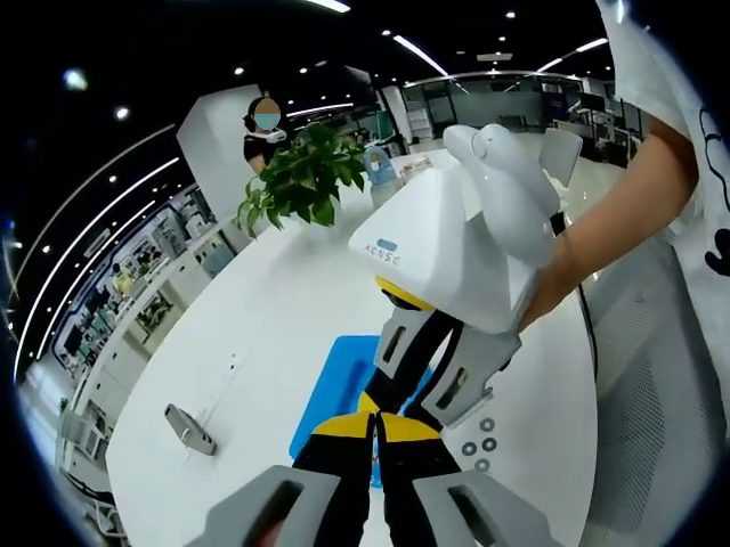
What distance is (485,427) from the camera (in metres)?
0.206

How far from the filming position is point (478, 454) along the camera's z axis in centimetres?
18.7

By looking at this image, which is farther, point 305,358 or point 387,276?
point 305,358

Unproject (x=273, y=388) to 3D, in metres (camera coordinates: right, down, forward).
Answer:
(-0.166, 0.154, 0.338)

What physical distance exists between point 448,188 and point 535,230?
3.4cm

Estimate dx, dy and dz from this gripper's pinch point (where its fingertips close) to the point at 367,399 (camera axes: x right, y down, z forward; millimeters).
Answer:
(-9, 17, 40)

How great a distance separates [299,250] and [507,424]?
0.686 meters

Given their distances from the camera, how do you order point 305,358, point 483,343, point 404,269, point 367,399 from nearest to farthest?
point 404,269
point 483,343
point 367,399
point 305,358

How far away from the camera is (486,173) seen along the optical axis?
64mm

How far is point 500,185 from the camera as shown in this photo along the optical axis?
2.41 inches

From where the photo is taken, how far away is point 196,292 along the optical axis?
193.2 centimetres

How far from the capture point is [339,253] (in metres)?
0.594

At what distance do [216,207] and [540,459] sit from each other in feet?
11.794

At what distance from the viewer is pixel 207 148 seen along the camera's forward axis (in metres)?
1.962

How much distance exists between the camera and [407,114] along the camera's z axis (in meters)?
4.267

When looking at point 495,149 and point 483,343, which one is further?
point 483,343

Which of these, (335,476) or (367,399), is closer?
(335,476)

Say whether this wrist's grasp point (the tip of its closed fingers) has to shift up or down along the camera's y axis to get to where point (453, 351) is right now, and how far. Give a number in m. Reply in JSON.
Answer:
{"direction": "up", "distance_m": 0.026}

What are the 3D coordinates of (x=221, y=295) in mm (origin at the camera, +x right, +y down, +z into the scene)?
(-516, 12, 682)

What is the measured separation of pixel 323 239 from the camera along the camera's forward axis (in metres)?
0.699

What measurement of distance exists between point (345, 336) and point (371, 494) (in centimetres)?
19.6

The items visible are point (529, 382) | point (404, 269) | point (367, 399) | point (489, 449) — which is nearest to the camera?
point (404, 269)

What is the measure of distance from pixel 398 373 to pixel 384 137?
190.6 cm

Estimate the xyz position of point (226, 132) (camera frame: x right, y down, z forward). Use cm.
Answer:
(-174.6, -186.3, 191.4)

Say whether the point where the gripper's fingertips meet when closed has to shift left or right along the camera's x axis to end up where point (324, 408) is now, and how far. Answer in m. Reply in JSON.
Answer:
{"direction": "left", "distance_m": 0.065}

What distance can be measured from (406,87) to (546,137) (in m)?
4.863

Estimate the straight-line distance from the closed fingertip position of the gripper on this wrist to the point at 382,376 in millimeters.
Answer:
37
